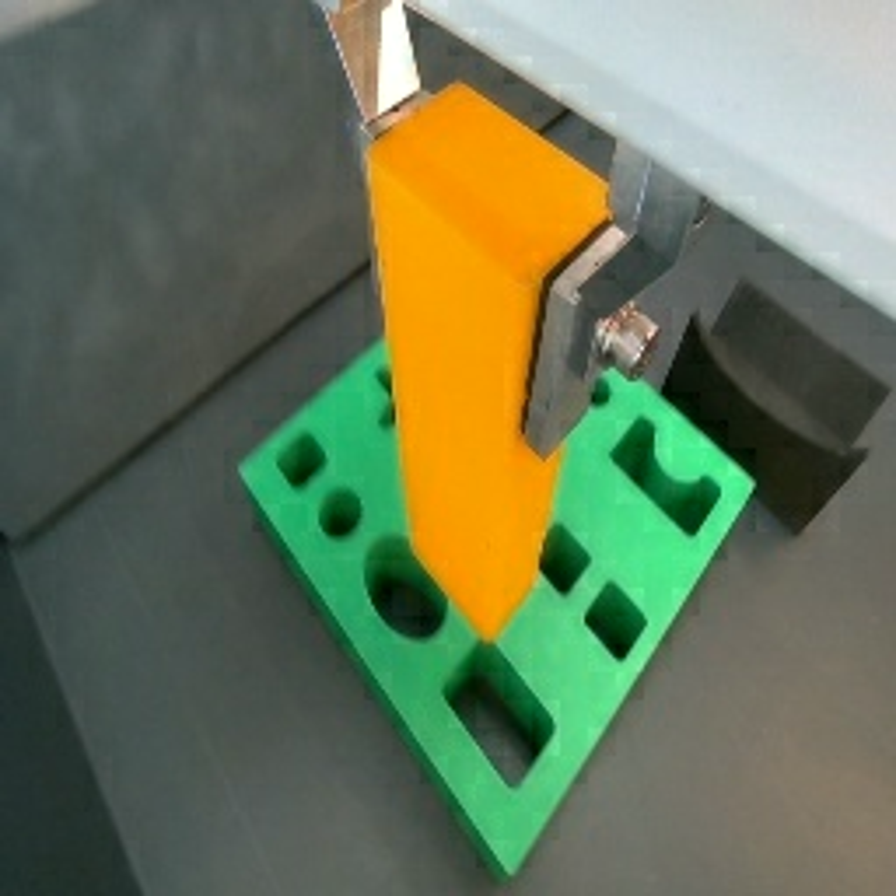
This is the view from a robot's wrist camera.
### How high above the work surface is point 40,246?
0.093 m

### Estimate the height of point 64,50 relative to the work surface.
0.149 m

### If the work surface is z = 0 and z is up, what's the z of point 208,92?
0.112 m

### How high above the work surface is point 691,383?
0.034 m

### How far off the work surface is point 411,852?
0.000 m

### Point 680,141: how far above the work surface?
0.294 m

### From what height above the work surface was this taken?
0.335 m

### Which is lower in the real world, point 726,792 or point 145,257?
point 726,792

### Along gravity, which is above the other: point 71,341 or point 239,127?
point 239,127

